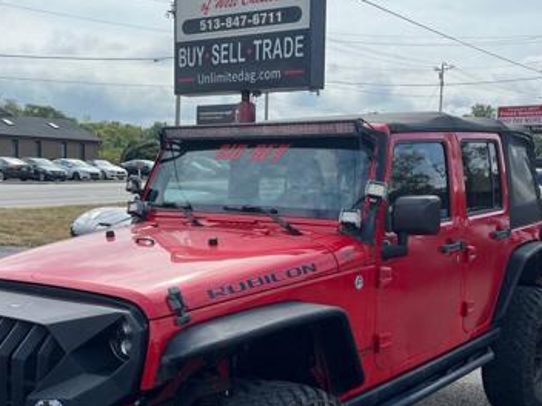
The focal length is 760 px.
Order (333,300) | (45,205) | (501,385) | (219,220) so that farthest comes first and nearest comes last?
(45,205)
(501,385)
(219,220)
(333,300)

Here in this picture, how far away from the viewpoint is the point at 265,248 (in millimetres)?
3389

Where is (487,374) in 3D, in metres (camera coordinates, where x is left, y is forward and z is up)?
(-1.44, 4.99, -1.14)

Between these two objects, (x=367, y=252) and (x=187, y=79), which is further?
(x=187, y=79)

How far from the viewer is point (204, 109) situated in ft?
60.8

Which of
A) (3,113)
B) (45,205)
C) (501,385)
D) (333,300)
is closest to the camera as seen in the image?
(333,300)

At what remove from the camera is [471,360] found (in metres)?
4.61

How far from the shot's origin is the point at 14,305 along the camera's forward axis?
291cm

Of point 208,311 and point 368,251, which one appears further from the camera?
point 368,251

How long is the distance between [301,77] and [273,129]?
9201 millimetres

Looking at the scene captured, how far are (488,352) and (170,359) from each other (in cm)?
286

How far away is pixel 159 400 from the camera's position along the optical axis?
9.26 ft

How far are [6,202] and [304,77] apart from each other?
48.3 ft

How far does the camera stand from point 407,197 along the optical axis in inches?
136

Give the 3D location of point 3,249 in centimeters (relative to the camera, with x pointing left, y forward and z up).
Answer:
(430, 1217, -76)

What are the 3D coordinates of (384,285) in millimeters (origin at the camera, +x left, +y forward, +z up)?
(-549, 3667, -400)

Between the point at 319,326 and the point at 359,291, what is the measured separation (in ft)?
1.10

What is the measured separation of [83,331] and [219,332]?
479mm

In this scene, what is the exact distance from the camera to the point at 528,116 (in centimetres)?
3715

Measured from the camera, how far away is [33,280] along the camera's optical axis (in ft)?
9.90

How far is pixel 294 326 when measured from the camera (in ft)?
9.87

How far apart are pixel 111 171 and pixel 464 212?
170ft
